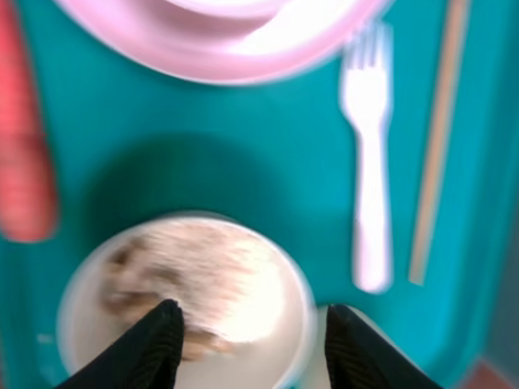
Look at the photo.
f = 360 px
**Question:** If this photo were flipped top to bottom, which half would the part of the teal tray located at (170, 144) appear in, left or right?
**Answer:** left

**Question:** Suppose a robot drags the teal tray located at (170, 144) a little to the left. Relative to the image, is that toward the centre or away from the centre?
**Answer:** away from the centre

